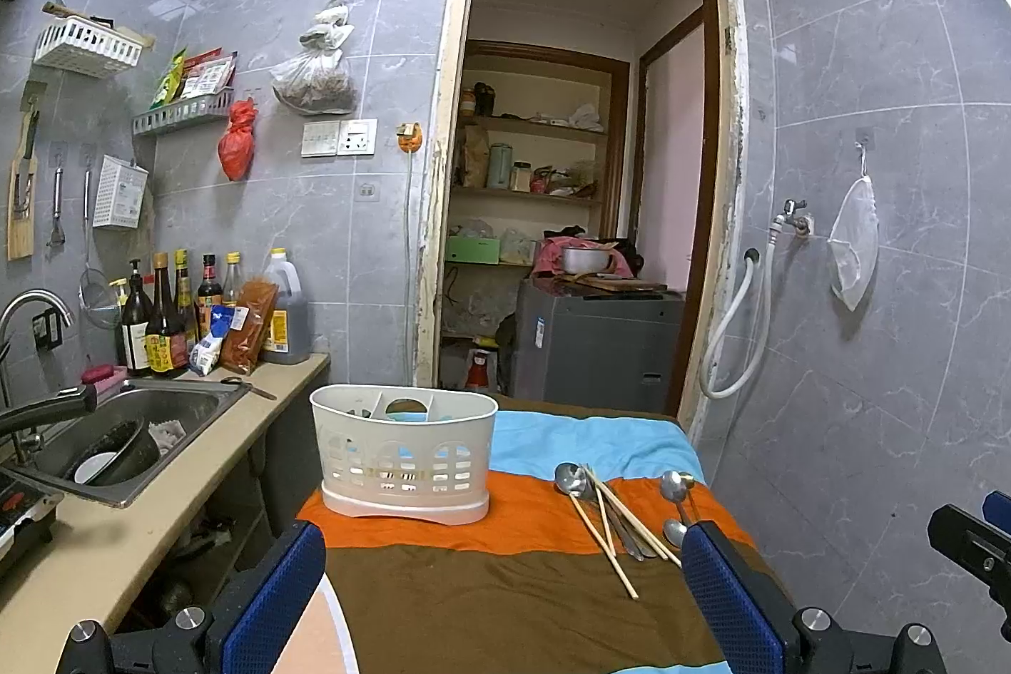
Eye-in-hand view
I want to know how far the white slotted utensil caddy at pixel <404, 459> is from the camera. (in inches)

16.3 inches

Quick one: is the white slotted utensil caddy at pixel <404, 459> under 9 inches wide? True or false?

true

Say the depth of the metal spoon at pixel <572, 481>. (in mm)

536 millimeters

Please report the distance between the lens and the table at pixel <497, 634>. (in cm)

31.6 centimeters

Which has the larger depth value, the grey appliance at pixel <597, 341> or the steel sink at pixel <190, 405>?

the grey appliance

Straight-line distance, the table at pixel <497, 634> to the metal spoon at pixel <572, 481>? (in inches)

10.0 inches

